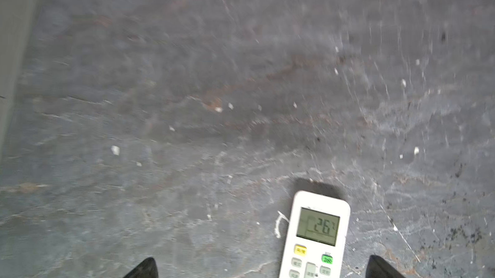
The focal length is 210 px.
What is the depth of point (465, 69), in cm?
22.4
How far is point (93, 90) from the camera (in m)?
0.259
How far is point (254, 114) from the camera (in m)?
0.238
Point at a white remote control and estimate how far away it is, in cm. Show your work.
Position in the image: (317, 230)
Endpoints: (281, 265), (339, 275)
Size in the image = sqrt((339 - 281)**2 + (275 - 265)**2) = 59 px
Actual size ~ 5.6 cm
Distance = focal length * actual size / size in the image = 210 * 5.6 / 59 = 19.9 cm
